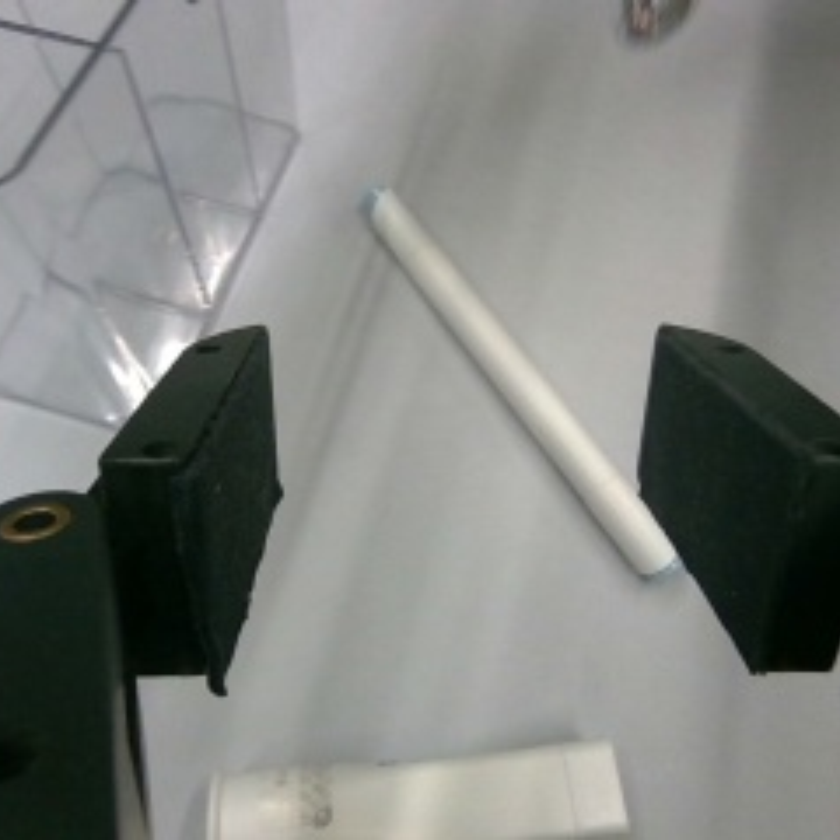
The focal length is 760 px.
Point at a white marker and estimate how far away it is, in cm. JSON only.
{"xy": [516, 372], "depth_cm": 22.0}
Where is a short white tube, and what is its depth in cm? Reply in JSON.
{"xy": [421, 792], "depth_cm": 16.2}
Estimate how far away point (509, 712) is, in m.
0.189
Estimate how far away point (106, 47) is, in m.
0.142
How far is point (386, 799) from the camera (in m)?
0.161
